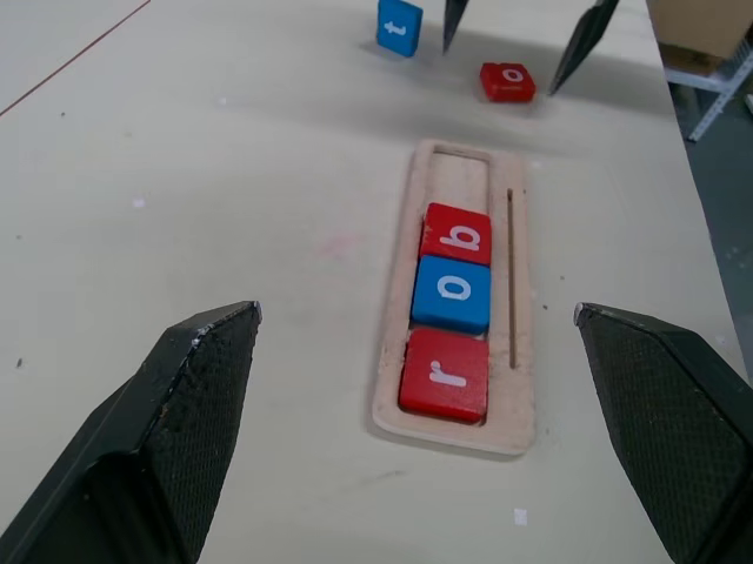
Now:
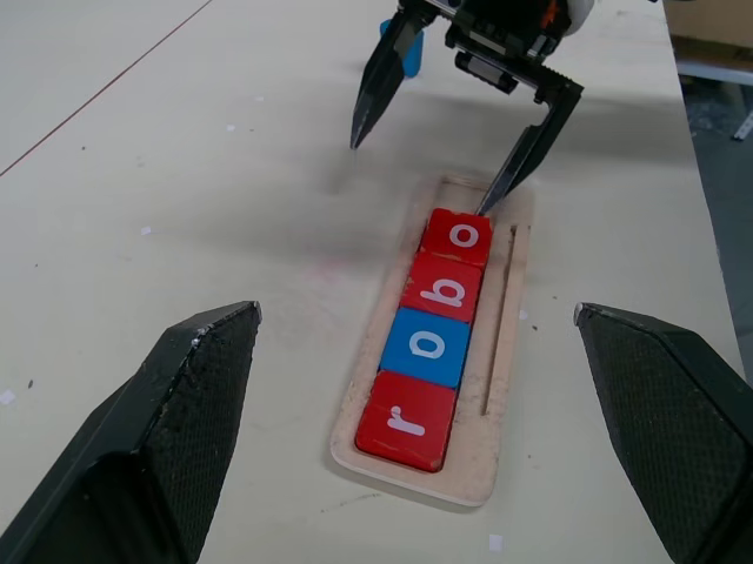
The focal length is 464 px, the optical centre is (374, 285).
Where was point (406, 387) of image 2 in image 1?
[442, 343]
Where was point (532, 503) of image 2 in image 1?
[565, 450]
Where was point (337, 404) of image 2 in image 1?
[374, 361]
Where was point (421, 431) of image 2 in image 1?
[463, 382]
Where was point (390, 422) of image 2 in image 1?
[431, 376]
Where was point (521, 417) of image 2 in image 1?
[549, 373]
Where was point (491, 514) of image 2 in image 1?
[529, 460]
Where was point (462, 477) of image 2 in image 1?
[501, 427]
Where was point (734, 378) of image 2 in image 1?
on the gripper
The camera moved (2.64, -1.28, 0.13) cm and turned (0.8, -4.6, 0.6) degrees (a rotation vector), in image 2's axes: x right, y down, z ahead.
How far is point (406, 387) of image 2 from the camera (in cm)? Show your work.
Match in image 1: (442, 343)
Lens distortion: small
With the camera's turn undone = (442, 343) rotated by (-0.8, 4.6, -0.6) degrees = (481, 350)
Disparity in x = 481 − 406 = 75 px
Pixels from centre = 481 − 374 = 107 px
Depth = (focal length × move right − pixels from centre × move ahead) ÷ disparity = (464 × 2.64 − 107 × 0.13) ÷ 75 = (1224.96 − 13.91) ÷ 75 = 1211.05 ÷ 75 = 16.1 cm
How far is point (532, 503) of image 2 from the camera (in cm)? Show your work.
Match in image 1: (565, 450)
Lens distortion: small
With the camera's turn undone = (565, 450) rotated by (-0.8, 4.6, -0.6) degrees = (613, 461)
Disparity in x = 613 − 532 = 81 px
Pixels from centre = 613 − 374 = 239 px
Depth = (focal length × move right − pixels from centre × move ahead) ÷ disparity = (464 × 2.64 − 239 × 0.13) ÷ 81 = (1224.96 − 31.07) ÷ 81 = 1193.89 ÷ 81 = 14.7 cm
